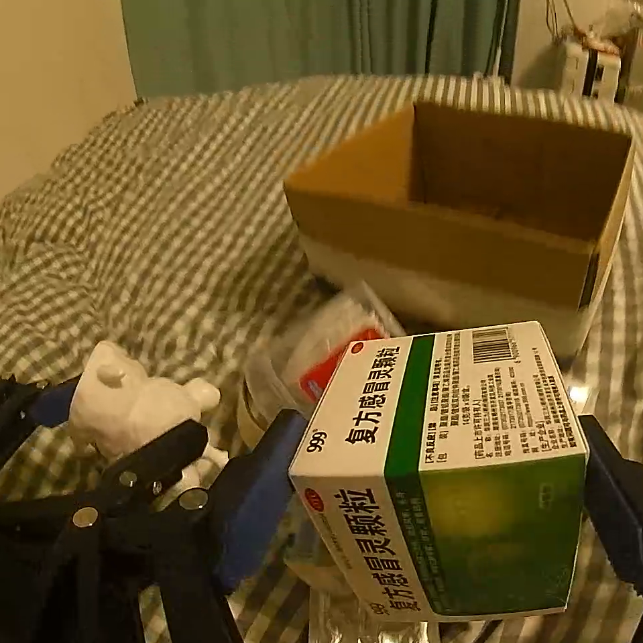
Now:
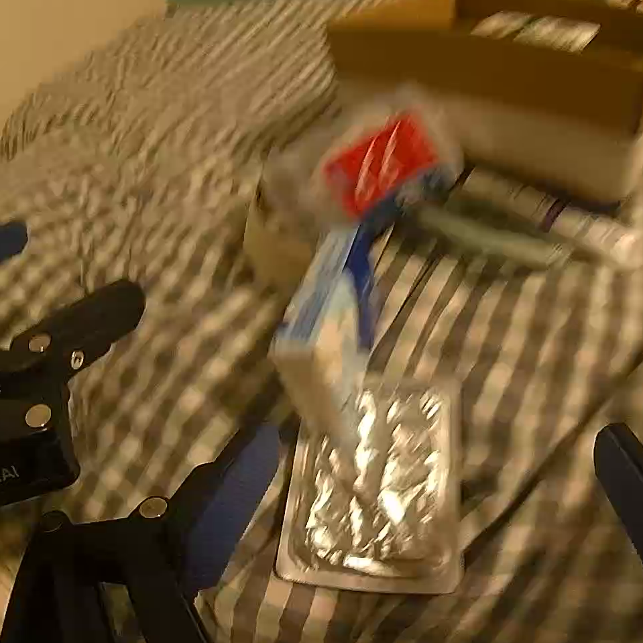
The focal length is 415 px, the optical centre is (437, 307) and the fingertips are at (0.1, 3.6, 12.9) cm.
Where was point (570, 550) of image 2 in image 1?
out of view
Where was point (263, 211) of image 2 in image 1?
[248, 399]
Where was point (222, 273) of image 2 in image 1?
[225, 448]
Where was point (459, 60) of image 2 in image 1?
[416, 239]
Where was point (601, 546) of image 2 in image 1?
out of view
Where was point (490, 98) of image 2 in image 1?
[448, 278]
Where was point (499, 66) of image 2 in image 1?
[455, 248]
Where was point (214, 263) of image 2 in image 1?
[216, 442]
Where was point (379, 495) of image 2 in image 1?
[379, 635]
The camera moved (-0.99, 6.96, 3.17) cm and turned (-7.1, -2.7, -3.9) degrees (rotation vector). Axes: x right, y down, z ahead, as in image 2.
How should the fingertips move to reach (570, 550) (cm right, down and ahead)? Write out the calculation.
Match in image 1: out of view, so can't triangulate
Estimated depth ≈ 12.2 cm
Right of the camera ≈ 4.7 cm
Down from the camera ≈ 8.5 cm
From the fingertips = (right, down, depth) - fingertips = (4.7, 8.5, 12.2) - (0.1, 3.6, 12.9) = (4.6, 4.9, -0.7) cm
If I closed now, would that point be between the fingertips? no
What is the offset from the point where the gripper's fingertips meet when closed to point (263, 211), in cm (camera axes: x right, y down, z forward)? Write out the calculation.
Match in image 1: (248, 399)
Lens distortion: too large to triangulate
Estimated depth ≈ 18.9 cm
Right of the camera ≈ -8.6 cm
Down from the camera ≈ -4.7 cm
From the fingertips = (right, down, depth) - fingertips = (-8.6, -4.7, 18.9) - (0.1, 3.6, 12.9) = (-8.7, -8.3, 6.0) cm
If I closed now, would that point be between the fingertips? no
